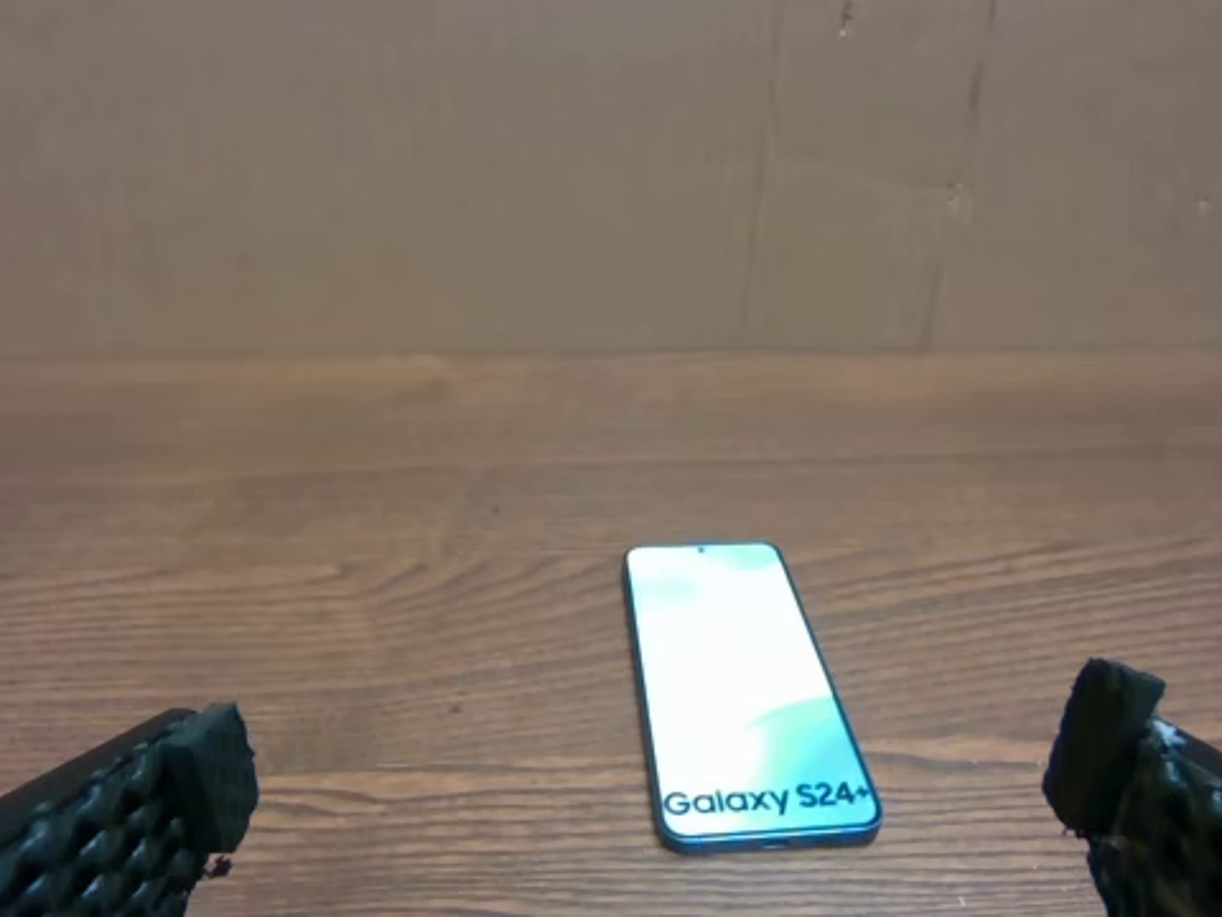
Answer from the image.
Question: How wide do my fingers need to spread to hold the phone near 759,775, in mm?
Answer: 76

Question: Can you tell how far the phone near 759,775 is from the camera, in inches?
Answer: 11

